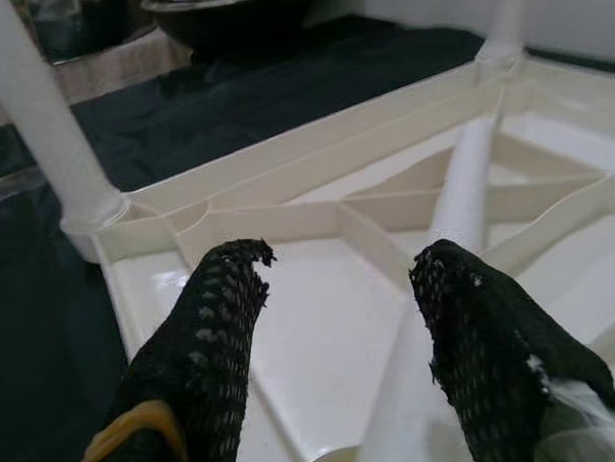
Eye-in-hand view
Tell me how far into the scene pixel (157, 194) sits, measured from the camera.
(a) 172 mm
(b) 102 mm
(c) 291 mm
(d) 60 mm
c
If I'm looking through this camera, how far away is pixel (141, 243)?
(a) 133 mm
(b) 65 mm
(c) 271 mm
c
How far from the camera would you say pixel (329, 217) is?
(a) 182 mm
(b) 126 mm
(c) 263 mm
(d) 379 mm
c
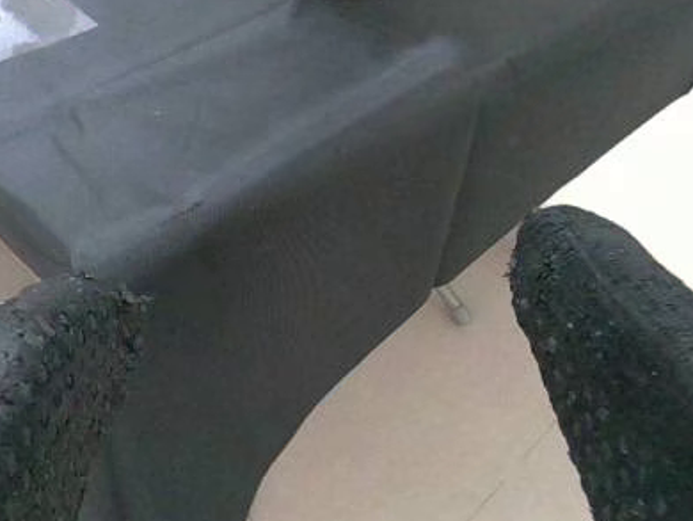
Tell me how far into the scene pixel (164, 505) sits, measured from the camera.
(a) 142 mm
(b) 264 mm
b
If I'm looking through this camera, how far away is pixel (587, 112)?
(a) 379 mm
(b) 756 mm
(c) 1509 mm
a
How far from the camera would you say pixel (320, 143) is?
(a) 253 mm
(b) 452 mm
a
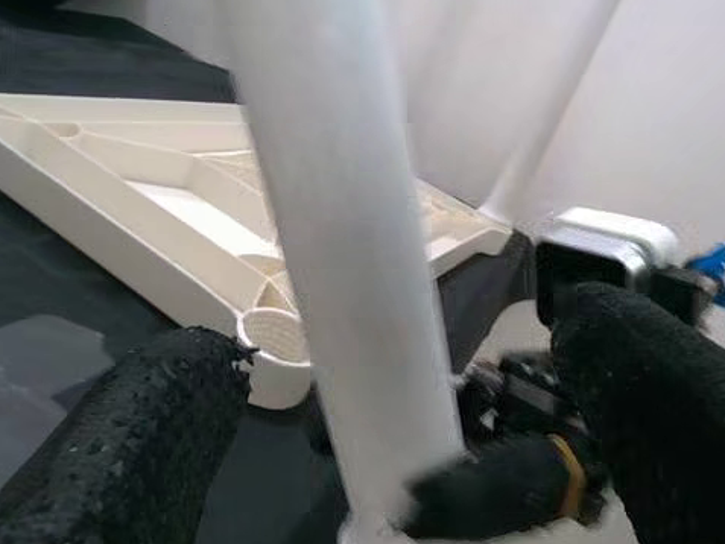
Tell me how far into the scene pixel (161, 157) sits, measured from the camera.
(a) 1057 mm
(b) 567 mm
b
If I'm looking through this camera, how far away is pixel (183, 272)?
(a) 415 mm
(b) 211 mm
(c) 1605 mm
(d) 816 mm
a
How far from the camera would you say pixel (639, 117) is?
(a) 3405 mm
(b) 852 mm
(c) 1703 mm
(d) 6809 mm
b
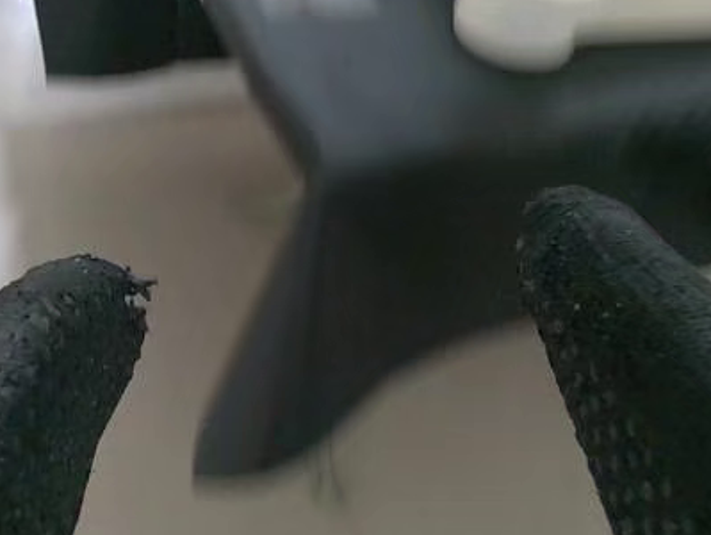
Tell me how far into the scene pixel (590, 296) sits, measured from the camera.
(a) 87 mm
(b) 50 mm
a
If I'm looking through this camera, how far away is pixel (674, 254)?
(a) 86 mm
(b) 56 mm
a
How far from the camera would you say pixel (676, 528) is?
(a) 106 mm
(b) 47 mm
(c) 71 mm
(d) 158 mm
c
